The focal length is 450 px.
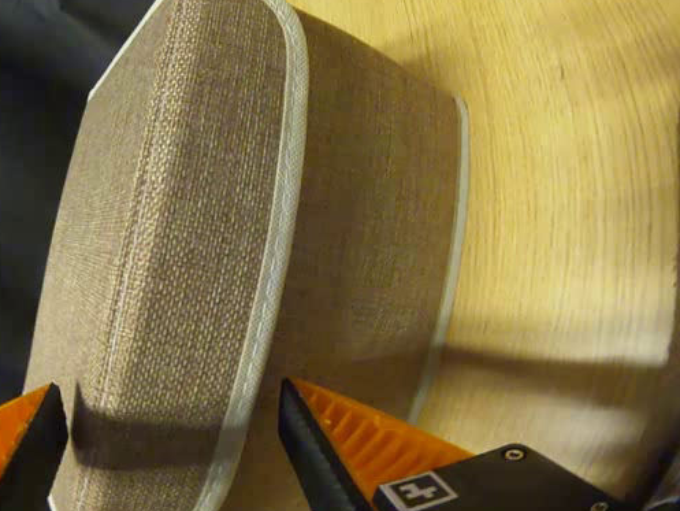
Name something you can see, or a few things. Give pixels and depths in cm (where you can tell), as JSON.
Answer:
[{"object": "wooden table", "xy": [552, 39]}, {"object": "storage box", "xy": [237, 244], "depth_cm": 12.9}]

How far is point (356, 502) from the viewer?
0.090 metres

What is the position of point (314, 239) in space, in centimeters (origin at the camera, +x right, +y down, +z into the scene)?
(-0.9, -0.7, 16.5)

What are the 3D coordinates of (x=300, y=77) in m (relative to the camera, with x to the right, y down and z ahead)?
(-0.010, -0.068, 0.141)

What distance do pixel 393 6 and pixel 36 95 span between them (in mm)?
756

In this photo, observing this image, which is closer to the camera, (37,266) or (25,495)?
(25,495)

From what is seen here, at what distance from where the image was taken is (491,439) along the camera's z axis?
0.668 feet

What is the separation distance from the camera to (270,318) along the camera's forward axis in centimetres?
13.8

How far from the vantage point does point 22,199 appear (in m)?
0.671

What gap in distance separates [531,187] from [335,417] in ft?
0.527

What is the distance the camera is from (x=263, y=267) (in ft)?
0.443

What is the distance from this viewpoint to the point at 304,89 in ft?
0.467

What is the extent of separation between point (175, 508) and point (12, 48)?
96.5 cm

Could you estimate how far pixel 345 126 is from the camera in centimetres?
17.4

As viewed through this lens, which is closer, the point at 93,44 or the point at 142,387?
the point at 142,387

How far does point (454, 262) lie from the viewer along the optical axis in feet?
0.790

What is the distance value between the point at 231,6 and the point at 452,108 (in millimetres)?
151

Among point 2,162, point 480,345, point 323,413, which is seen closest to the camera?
point 323,413
